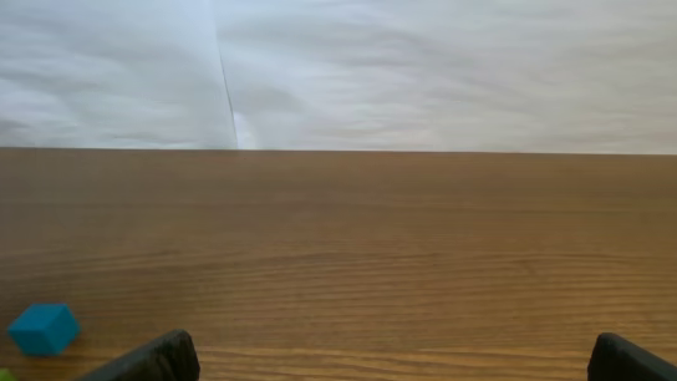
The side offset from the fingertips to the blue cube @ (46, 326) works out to 25.4 centimeters left.
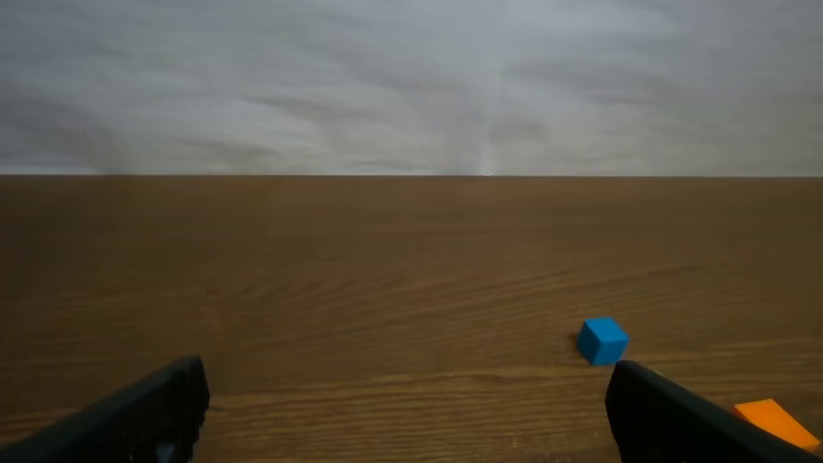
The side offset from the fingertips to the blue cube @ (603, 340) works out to 14.9 centimeters right.
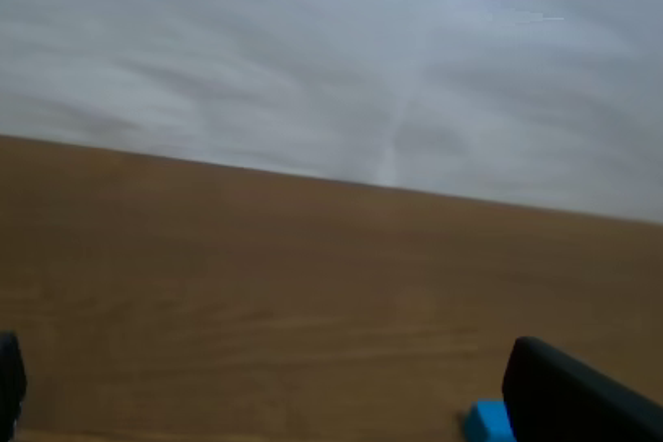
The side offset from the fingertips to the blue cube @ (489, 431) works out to 14.7 centimeters right.
